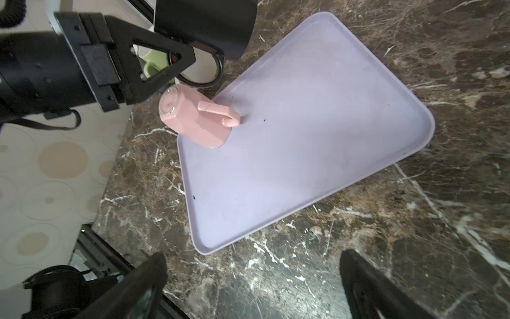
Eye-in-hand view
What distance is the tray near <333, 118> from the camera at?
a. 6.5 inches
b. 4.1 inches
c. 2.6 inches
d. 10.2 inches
d

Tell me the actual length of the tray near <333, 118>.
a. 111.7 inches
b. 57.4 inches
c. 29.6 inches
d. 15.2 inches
d

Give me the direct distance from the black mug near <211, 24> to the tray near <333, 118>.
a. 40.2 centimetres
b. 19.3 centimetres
b

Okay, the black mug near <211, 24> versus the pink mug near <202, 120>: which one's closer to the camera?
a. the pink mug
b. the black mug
b

